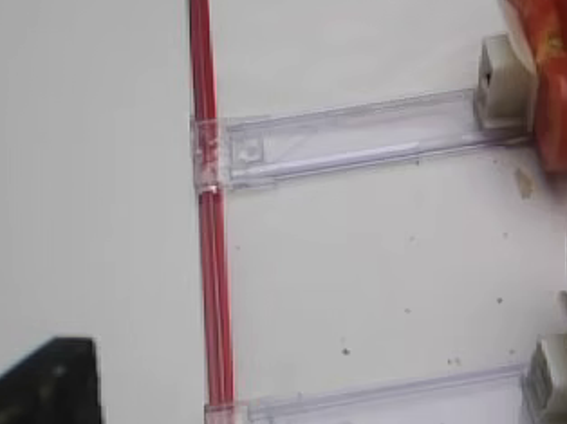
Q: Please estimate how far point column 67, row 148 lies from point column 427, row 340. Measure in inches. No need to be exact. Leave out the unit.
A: 8
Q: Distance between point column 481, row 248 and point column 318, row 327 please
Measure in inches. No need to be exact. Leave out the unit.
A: 3
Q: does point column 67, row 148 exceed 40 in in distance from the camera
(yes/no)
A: No.
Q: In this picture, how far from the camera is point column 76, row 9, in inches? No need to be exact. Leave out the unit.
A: 19
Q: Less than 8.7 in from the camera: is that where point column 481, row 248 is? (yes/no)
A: No.
